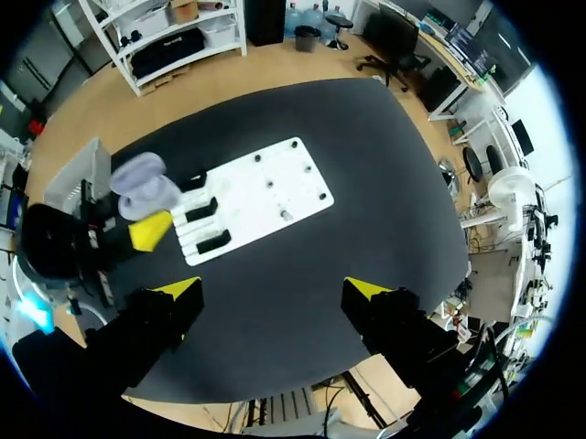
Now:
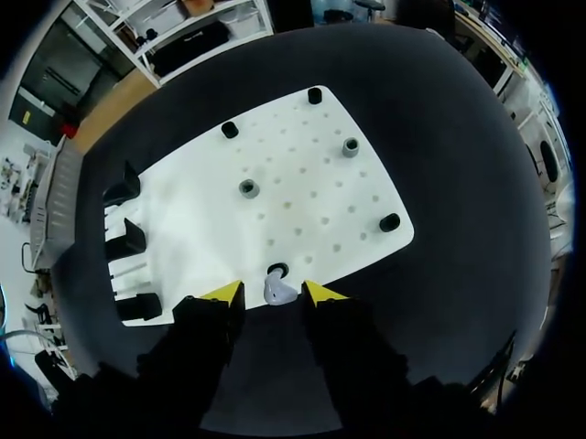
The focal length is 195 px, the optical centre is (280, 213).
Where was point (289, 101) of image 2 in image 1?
[283, 145]
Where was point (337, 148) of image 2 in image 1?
[303, 169]
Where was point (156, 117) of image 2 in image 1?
[199, 139]
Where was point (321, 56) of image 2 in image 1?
[297, 114]
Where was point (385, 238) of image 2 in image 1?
[321, 202]
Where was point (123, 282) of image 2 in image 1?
[194, 235]
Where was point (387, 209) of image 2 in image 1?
[321, 191]
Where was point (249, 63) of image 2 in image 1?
[258, 114]
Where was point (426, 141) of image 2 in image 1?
[343, 163]
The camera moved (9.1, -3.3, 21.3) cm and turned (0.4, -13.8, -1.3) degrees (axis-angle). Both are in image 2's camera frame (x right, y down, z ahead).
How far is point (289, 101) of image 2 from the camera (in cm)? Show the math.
Match in image 1: (283, 145)
Lens distortion: too large to triangulate
Depth by eye ≈ 15.5 cm
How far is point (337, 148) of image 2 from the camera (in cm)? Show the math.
Match in image 1: (303, 169)
Lens distortion: small
Corrected for the turn = (303, 169) rotated by (-0.4, 13.8, 1.3) degrees = (354, 169)
Disparity in y = 169 - 148 = 21 px
Pixels from centre = 169 - 213 = -44 px
Depth = (focal length * move down - pixels from centre * move ahead) / disparity = (195 * (-3.3) - (-44) * 21.3) / 21 = (-643.5 - (-937.2)) / 21 = 293.7 / 21 = 14.0 cm
